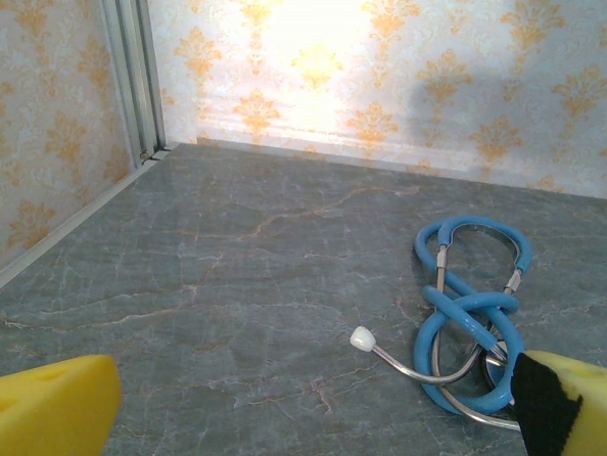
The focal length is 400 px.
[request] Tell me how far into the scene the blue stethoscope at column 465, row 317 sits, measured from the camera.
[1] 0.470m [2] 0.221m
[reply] 2
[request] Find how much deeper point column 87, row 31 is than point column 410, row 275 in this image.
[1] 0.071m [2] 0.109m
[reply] 2
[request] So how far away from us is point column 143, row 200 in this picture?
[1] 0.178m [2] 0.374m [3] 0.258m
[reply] 2
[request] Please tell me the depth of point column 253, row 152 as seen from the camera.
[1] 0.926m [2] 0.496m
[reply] 2
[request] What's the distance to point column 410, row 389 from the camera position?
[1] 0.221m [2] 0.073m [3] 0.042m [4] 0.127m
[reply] 1
